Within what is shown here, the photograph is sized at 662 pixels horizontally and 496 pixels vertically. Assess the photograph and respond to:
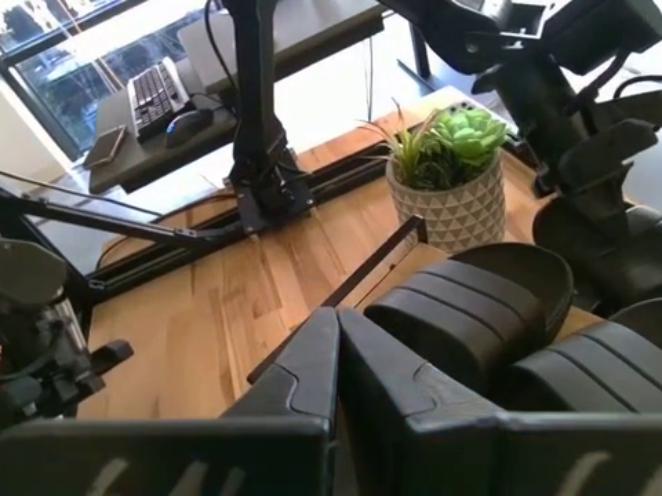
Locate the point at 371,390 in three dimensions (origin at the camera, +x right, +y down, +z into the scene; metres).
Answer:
(0.006, 0.023, 0.073)

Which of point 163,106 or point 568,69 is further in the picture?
point 163,106

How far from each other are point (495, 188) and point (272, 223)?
35.1 cm

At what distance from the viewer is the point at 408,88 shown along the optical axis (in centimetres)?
281.0

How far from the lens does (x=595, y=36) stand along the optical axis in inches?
14.88

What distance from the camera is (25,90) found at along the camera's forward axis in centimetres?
314.9

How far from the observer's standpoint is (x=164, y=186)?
0.975m

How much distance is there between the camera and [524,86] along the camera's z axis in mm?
417

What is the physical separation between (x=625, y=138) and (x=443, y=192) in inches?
7.02

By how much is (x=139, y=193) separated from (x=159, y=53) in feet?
9.282

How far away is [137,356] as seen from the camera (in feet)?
2.062

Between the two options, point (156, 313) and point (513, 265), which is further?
point (156, 313)

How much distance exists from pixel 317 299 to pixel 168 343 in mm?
228

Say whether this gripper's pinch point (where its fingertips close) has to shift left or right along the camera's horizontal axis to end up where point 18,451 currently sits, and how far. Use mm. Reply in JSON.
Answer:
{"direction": "left", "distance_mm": 26}

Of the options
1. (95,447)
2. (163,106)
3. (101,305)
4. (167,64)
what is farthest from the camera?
(167,64)

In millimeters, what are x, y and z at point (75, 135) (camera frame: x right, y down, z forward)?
(-2082, -915, 3451)

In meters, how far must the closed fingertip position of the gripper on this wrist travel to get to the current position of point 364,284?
0.279

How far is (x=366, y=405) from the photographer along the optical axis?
0.077m

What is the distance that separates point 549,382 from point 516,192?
0.460 meters

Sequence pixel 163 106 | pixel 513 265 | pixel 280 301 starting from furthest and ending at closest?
pixel 163 106 > pixel 280 301 > pixel 513 265

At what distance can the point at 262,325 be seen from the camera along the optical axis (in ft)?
1.978

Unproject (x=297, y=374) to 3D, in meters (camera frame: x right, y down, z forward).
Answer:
(-0.005, 0.020, 0.070)

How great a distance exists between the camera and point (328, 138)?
0.885 meters

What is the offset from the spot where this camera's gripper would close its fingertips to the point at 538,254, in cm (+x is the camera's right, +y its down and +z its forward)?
(15.1, -1.4, 23.2)

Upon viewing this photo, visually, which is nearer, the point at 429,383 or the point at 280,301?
the point at 429,383

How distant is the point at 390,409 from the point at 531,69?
0.428 meters

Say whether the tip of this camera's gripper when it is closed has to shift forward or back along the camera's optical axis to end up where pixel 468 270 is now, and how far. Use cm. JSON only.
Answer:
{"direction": "forward", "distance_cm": 21.1}
